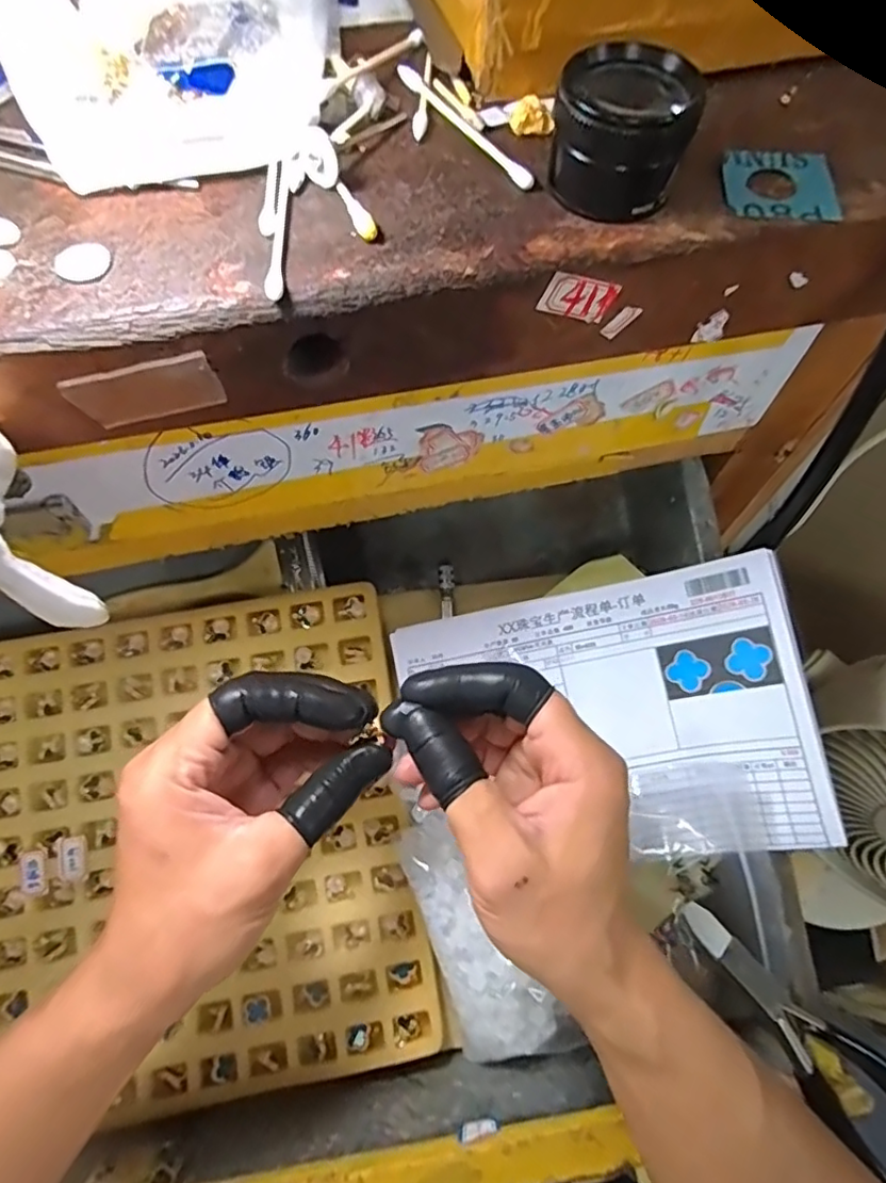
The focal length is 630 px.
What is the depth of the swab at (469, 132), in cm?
21.1
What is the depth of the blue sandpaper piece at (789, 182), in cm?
20.1
